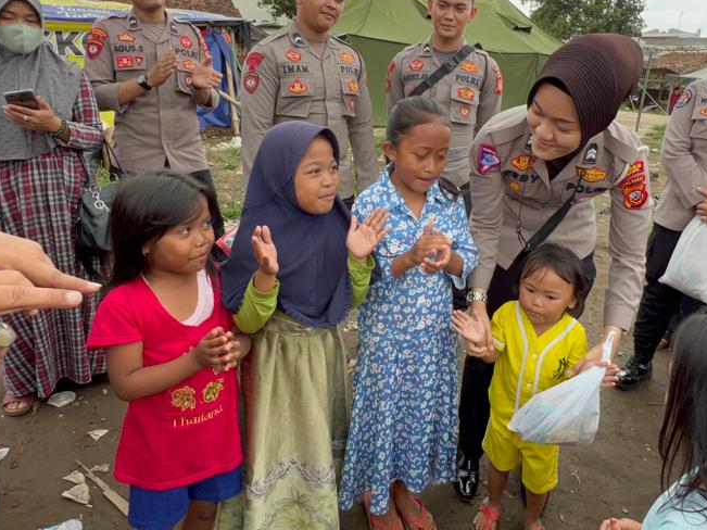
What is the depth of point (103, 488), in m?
2.359
